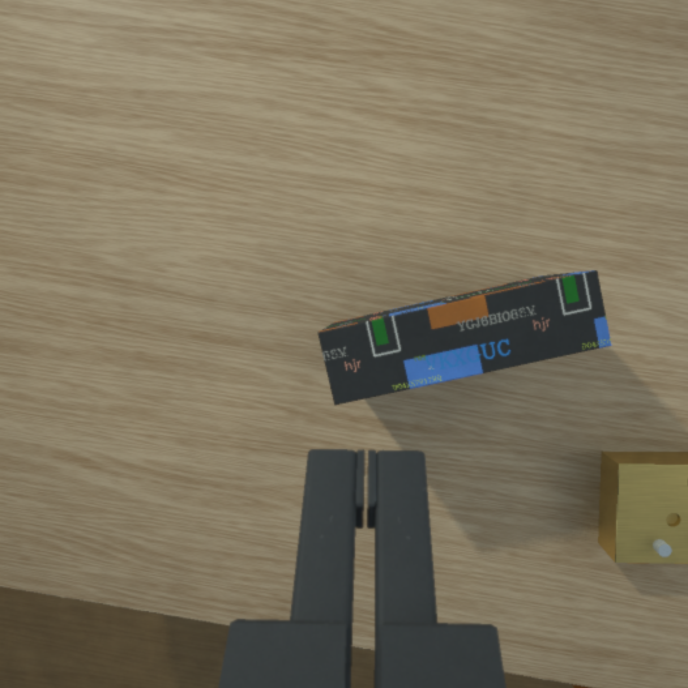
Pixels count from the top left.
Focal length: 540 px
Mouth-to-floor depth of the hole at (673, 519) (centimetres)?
~0.4cm.
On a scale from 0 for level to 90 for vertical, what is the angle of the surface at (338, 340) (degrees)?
~0 degrees.
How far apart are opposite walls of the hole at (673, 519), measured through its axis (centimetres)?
~1.1cm.
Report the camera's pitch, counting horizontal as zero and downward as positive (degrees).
~83 degrees.
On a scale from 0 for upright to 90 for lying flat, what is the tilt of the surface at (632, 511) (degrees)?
~90 degrees.
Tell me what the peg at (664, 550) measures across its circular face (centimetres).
~1.0cm.
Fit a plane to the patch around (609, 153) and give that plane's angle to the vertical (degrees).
~90 degrees.
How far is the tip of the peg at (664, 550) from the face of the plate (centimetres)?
~0.9cm.
